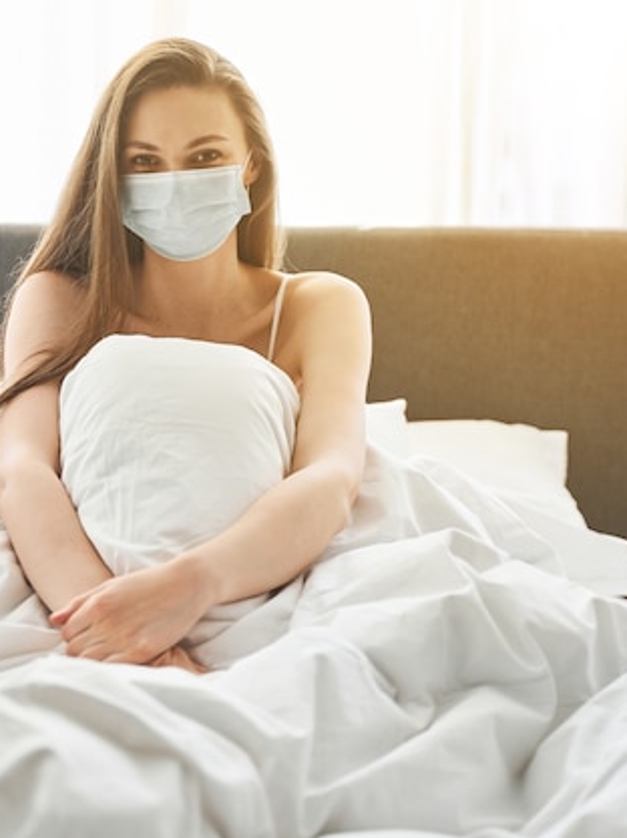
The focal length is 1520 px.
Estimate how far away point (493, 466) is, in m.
2.30
